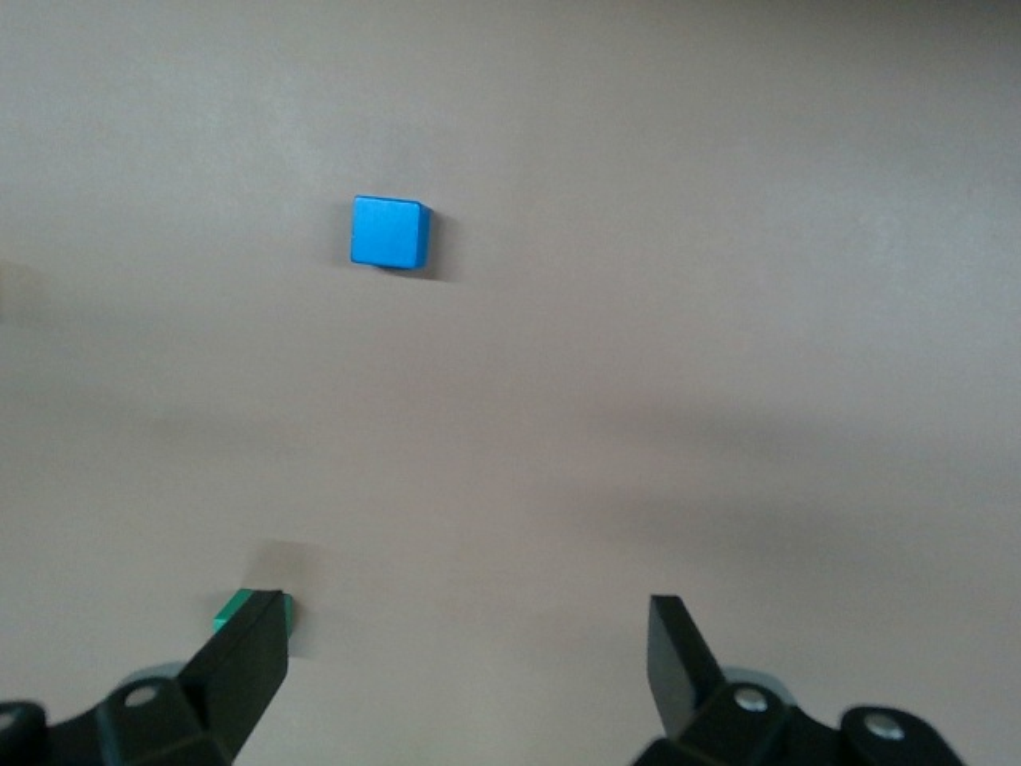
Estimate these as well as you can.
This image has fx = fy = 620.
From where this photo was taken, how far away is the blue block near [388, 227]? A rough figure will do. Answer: 45 cm
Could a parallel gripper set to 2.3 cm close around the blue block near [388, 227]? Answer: no
